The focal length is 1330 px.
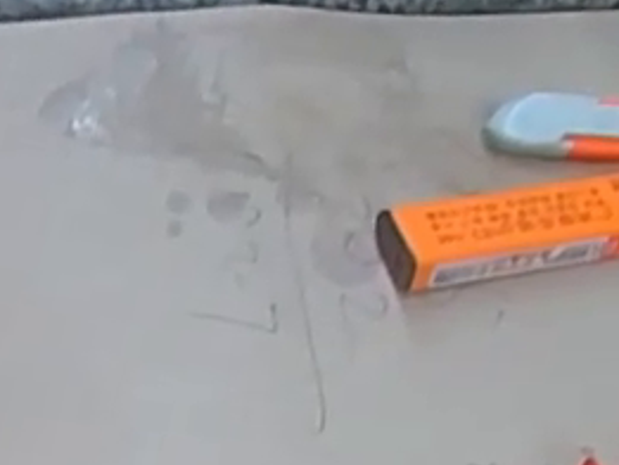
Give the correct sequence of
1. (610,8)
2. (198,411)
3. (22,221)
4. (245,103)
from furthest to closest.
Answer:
(610,8)
(245,103)
(22,221)
(198,411)

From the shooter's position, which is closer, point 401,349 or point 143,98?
point 401,349

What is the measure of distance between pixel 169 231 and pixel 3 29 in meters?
0.089

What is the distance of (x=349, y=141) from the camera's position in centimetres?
38.5

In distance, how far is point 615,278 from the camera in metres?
0.365

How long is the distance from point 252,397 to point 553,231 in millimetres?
94

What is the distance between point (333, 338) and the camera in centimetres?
33.9

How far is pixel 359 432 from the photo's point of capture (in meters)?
0.320

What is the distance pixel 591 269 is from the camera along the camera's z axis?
0.365m

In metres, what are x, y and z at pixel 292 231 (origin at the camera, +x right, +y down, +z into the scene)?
(-0.004, 0.000, 0.356)

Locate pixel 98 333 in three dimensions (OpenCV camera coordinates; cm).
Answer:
(-5.2, 2.5, 32.7)

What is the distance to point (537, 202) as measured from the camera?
35.7 centimetres

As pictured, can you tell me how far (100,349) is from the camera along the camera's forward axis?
0.323 meters

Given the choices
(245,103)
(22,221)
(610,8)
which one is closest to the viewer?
(22,221)

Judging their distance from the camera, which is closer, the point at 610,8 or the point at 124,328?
the point at 124,328

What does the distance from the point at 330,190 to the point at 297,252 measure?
0.087 feet

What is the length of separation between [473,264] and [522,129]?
0.056 metres

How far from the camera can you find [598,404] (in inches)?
13.14

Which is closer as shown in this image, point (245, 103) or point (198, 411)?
point (198, 411)

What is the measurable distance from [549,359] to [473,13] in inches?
5.37

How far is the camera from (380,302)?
348 millimetres

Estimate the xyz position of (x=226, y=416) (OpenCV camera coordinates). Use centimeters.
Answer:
(-2.0, 4.4, 31.7)
